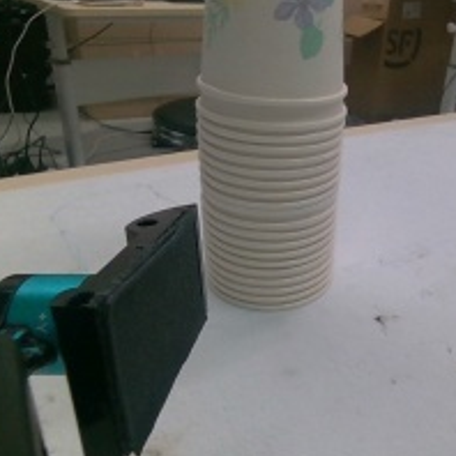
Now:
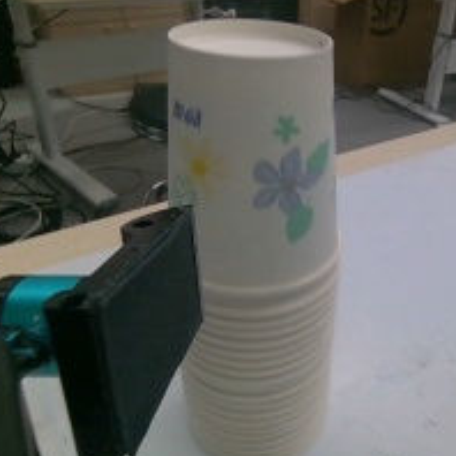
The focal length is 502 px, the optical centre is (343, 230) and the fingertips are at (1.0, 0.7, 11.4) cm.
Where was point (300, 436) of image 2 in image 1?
[307, 281]
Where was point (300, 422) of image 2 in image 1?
[309, 265]
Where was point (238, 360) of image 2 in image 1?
[254, 179]
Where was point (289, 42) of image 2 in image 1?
out of view
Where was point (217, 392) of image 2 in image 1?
[232, 218]
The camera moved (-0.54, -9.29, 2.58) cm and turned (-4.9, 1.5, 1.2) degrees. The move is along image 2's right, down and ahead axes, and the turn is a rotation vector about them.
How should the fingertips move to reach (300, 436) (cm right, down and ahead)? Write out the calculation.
Same point in image 1: (307, 281)
Lens distortion: small
Without the rotation = (307, 281) rotated by (4.9, -1.5, -1.2) degrees = (295, 239)
Parallax in y = 239 - 436 = -197 px
Pixels from centre = 239 - 230 = 9 px
Depth = (focal length · move down - pixels from centre · move ahead) / parallax = (502 · (-9.29) - 9 · 2.58) / (-197) = (-4663.58 - 23.22) / (-197) = -4686.8 / (-197) = 23.8 cm
Right of the camera = (x - centre x) · depth / focal length = (300 - 343) · 23.8 / 502 = -2.0 cm
Down from the camera = (y - centre y) · depth / focal length = (436 - 230) · 23.8 / 502 = 9.8 cm
From the fingertips = (right, down, depth) - fingertips = (-2.0, 9.8, 23.8) - (1.0, 0.7, 11.4) = (-3.0, 9.1, 12.4) cm
Between the fingers? no
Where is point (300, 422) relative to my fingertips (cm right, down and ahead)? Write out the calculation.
Same point in image 1: (309, 265)
Lens distortion: small
Without the rotation = (309, 265) rotated by (4.9, -1.5, -1.2) degrees = (296, 223)
Parallax in y = 223 - 422 = -199 px
Pixels from centre = 223 - 230 = -7 px
Depth = (focal length · move down - pixels from centre · move ahead) / parallax = (502 · (-9.29) - (-7) · 2.58) / (-199) = (-4663.58 - (-18.06)) / (-199) = -4645.52 / (-199) = 23.3 cm
Right of the camera = (x - centre x) · depth / focal length = (300 - 343) · 23.3 / 502 = -2.0 cm
Down from the camera = (y - centre y) · depth / focal length = (422 - 230) · 23.3 / 502 = 8.9 cm
From the fingertips = (right, down, depth) - fingertips = (-2.0, 8.9, 23.3) - (1.0, 0.7, 11.4) = (-3.0, 8.2, 11.9) cm
Between the fingers? no
